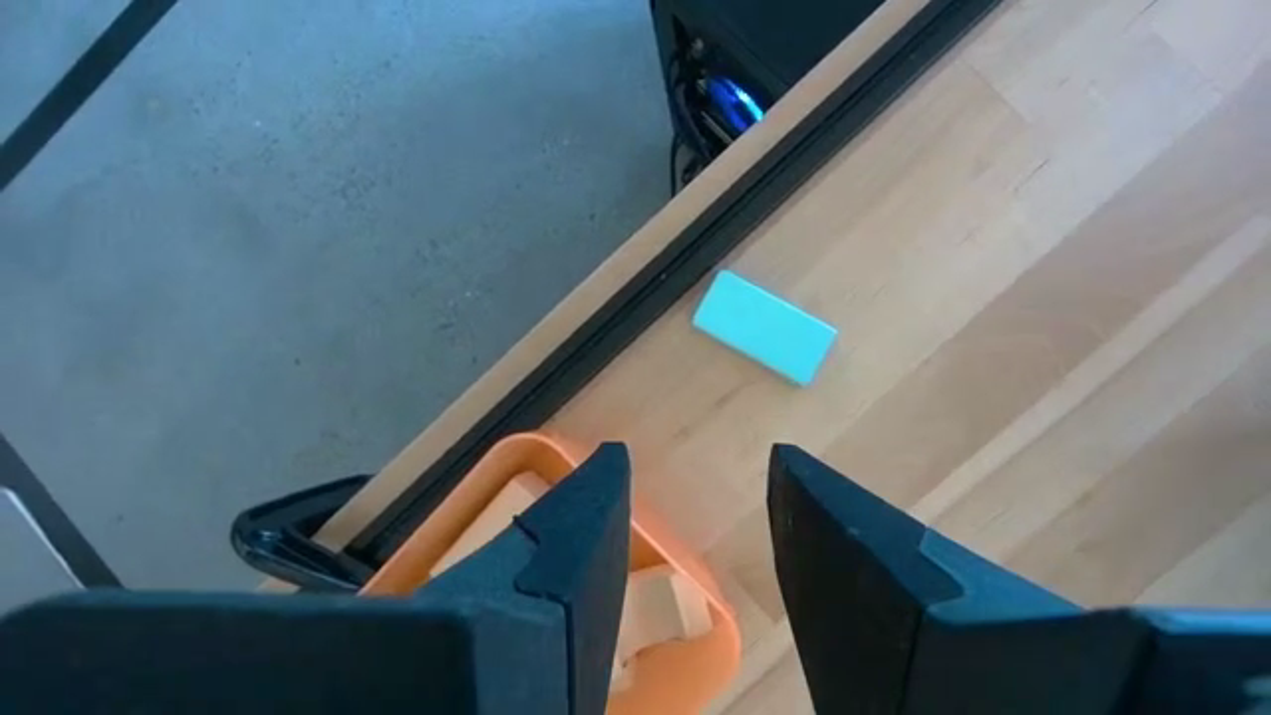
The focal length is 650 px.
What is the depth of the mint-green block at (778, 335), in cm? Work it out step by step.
True size ≈ 6.3 cm
Endpoints: (703, 294), (823, 360)
Size in pixels = √((823 - 703)² + (360 - 294)²) = 137 px
Distance = focal length × true size / size in pixels = 650 × 6.3 / 137 = 29.9 cm
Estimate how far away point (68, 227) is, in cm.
123.0
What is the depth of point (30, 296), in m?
1.236
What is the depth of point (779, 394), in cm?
30.9
